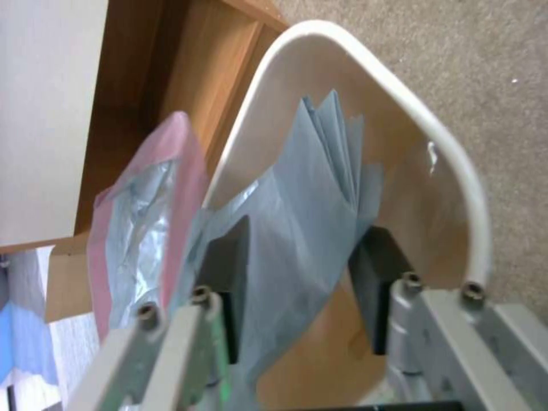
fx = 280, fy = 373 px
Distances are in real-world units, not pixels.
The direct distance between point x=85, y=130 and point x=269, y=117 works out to 0.321 m.
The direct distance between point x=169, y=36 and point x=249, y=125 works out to 0.526 m.
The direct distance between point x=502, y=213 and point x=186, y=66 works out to 0.573 m.
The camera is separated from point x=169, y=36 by 0.632 m.
